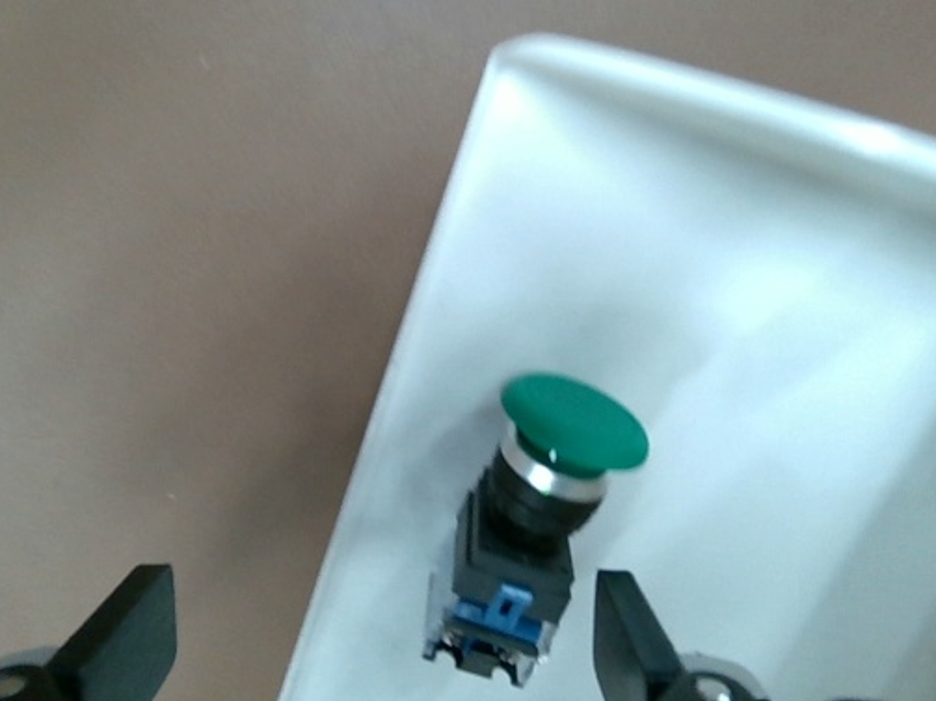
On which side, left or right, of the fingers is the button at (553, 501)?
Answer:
right
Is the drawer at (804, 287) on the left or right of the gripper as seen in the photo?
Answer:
right
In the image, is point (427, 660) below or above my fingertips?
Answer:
below
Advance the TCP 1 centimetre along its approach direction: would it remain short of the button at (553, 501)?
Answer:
yes
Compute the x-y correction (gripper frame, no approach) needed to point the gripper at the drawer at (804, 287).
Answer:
right by 11.5 centimetres; up by 6.6 centimetres
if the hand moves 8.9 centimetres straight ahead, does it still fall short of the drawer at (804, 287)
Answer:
no
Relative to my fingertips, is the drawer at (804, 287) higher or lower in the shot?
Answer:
higher
